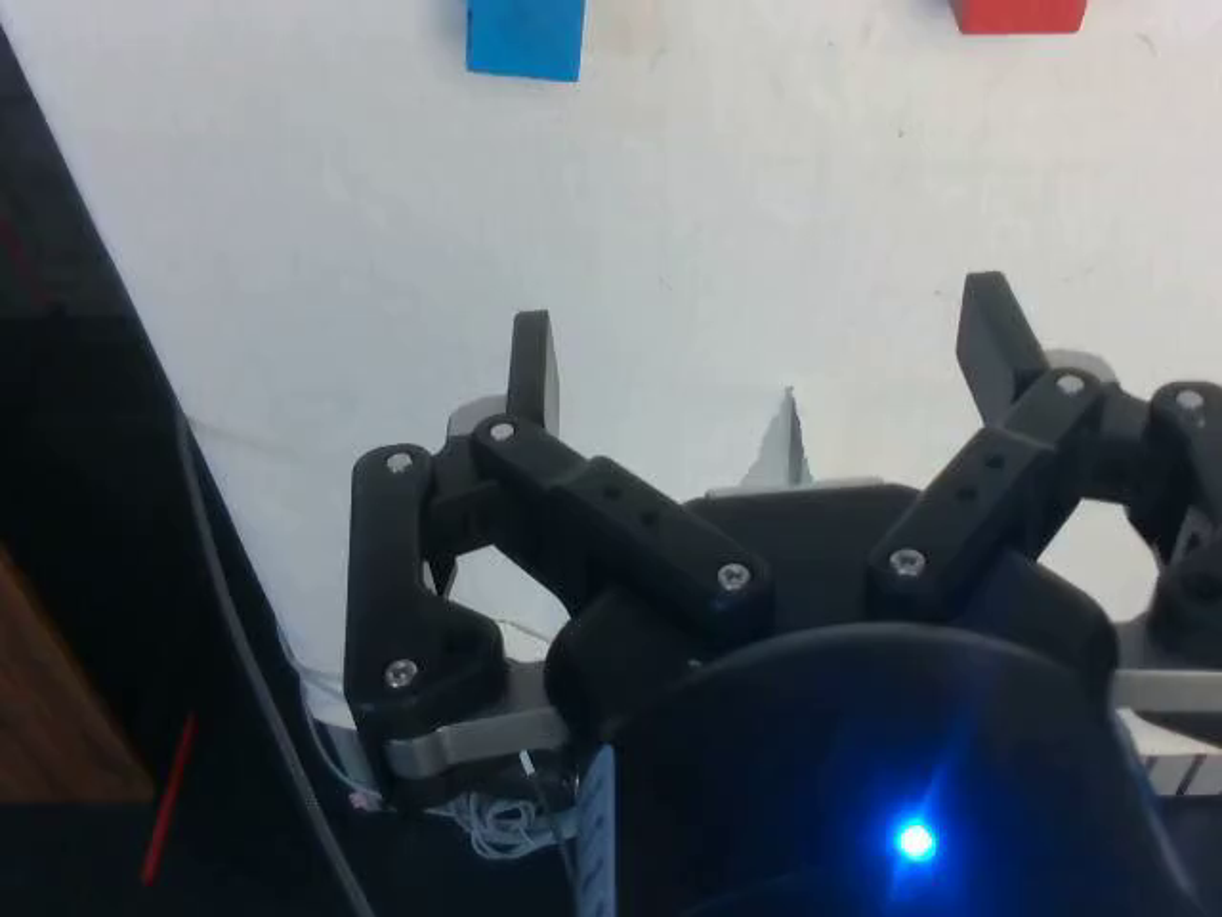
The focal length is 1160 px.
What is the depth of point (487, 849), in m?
1.048
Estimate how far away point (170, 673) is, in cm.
120.3
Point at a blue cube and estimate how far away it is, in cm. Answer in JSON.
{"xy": [516, 37], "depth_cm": 49.3}
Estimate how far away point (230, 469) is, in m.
0.759
